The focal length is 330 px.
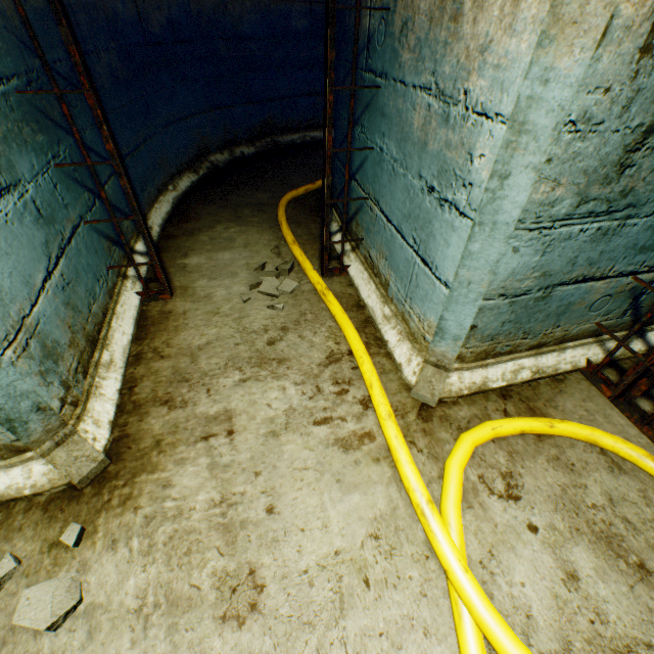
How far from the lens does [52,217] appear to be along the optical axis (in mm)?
1543

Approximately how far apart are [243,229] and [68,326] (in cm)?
187

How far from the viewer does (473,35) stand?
109 cm

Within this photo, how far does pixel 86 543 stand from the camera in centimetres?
126

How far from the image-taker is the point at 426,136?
144cm

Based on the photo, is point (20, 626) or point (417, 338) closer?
point (20, 626)

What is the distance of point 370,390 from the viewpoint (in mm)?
1724

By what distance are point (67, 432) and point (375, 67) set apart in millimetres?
2345

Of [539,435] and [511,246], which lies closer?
[511,246]

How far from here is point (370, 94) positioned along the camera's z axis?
1.90 metres

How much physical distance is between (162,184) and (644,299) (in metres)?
3.98

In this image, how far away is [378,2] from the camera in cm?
165

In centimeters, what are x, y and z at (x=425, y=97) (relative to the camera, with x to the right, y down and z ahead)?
(42, -98, 140)

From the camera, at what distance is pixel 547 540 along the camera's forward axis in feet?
4.28

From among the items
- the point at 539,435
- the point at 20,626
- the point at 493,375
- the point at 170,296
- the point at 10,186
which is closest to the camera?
the point at 20,626

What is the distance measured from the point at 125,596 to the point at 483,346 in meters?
1.81

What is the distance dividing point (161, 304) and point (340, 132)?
6.11 feet

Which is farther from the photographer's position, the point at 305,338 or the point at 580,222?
the point at 305,338

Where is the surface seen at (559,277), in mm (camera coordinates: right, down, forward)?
(1024, -218, 1440)

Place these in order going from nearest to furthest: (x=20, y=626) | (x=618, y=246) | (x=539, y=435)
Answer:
1. (x=20, y=626)
2. (x=618, y=246)
3. (x=539, y=435)

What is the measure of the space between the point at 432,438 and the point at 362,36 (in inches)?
89.2

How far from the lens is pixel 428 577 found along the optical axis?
1.21 meters

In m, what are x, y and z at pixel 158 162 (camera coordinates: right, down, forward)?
(-1.68, -1.64, 3.27)
